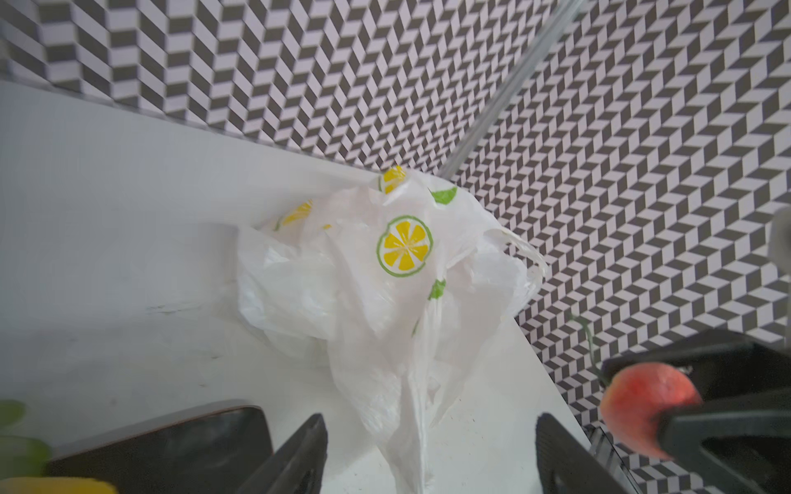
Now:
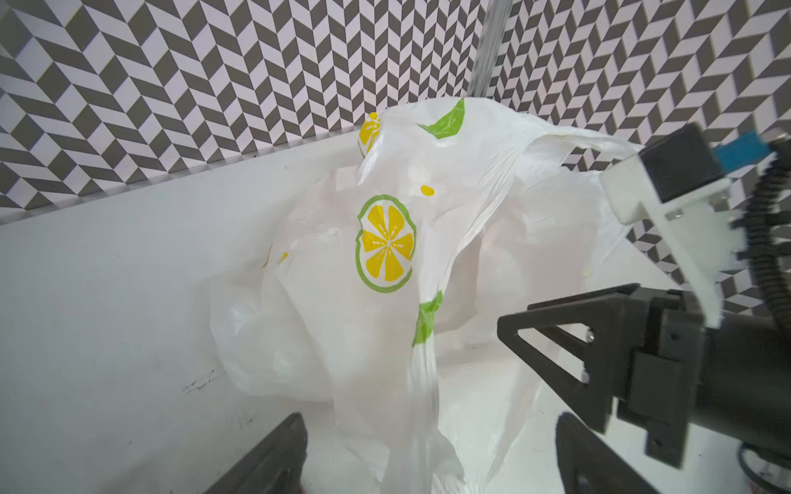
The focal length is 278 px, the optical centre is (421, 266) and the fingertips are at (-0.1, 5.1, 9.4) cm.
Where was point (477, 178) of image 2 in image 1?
[454, 235]
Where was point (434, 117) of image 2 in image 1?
[435, 188]
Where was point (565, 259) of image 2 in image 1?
[489, 307]
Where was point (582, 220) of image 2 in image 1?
[506, 285]
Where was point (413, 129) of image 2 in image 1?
[426, 189]
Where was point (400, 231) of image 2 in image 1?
[419, 242]
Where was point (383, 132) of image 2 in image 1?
[409, 182]
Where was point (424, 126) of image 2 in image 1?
[430, 190]
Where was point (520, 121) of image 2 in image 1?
[485, 214]
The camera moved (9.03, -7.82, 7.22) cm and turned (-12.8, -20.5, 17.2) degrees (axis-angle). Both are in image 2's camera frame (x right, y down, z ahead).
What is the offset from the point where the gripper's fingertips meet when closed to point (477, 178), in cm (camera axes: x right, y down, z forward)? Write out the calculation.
Same point in image 1: (454, 235)
Lens distortion: small
With the camera's turn undone = (454, 235) rotated by (12.8, 20.5, -17.2) degrees = (545, 135)
Parallax in x = 545 - 477 = 68 px
Pixels from centre = 545 - 421 = 124 px
Depth = (focal length * move right - pixels from centre * move ahead) / parallax = (278 * 9.03 - 124 * 7.22) / 68 = (2510.34 - 895.28) / 68 = 1615.06 / 68 = 23.8 cm
Right of the camera ~ 4.8 cm
Down from the camera ~ -7.2 cm
From the fingertips = (right, down, depth) - fingertips = (4.8, -7.2, 23.8) - (-0.1, 5.1, 9.4) = (4.9, -12.3, 14.4) cm
Is that point where the fingertips would close? no
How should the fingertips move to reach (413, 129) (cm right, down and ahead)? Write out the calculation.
Same point in image 1: (426, 189)
Lens distortion: small
With the camera's turn undone = (426, 189) rotated by (12.8, 20.5, -17.2) degrees = (497, 95)
Parallax in x = 497 - 413 = 84 px
Pixels from centre = 497 - 421 = 76 px
Depth = (focal length * move right - pixels from centre * move ahead) / parallax = (278 * 9.03 - 76 * 7.22) / 84 = (2510.34 - 548.72) / 84 = 1961.62 / 84 = 23.4 cm
Right of the camera ~ -0.6 cm
Down from the camera ~ -10.9 cm
From the fingertips = (right, down, depth) - fingertips = (-0.6, -10.9, 23.4) - (-0.1, 5.1, 9.4) = (-0.5, -16.0, 14.0) cm
Is that point where the fingertips would close? no
